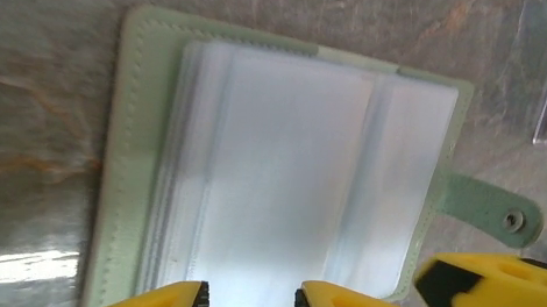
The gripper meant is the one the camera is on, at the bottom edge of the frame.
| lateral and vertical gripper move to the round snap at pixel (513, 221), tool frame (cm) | right by 11.1, down by 4.6 |
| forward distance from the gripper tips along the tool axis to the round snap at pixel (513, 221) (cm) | 8.9 |
